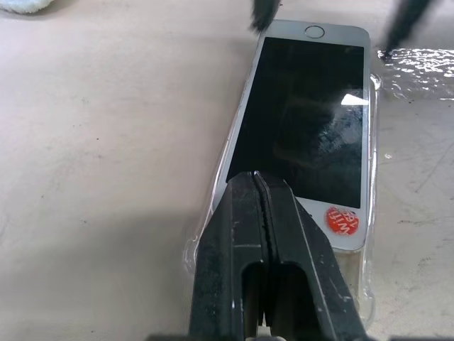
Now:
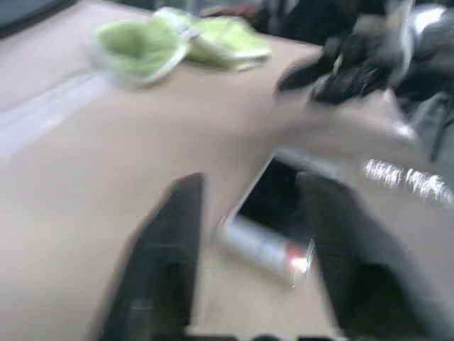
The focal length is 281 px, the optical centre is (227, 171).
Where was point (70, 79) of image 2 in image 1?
out of view
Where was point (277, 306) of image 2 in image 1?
out of view
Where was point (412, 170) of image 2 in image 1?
out of view
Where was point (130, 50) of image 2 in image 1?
out of view
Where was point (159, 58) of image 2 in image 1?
out of view
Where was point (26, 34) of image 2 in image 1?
out of view
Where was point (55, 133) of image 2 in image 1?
out of view
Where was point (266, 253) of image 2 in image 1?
hidden
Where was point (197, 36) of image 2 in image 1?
out of view
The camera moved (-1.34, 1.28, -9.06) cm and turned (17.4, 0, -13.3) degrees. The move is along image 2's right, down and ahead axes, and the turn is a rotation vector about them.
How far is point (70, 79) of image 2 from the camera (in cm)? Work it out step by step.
In image 1: out of view, so can't triangulate
Depth by eye ≈ 30.7 cm
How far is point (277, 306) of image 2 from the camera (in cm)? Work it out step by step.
In image 1: out of view, so can't triangulate
Depth by eye ≈ 14.2 cm
